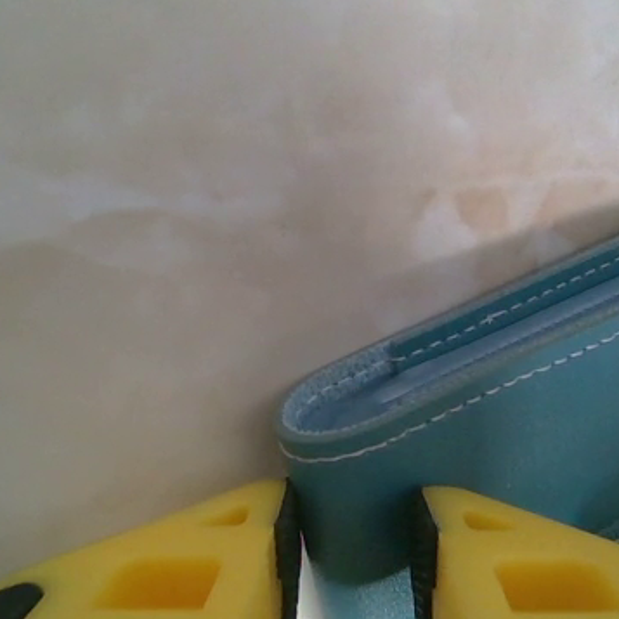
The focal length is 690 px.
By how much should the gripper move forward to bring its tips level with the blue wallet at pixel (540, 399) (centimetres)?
1.0 cm
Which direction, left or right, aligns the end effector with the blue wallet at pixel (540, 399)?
Right
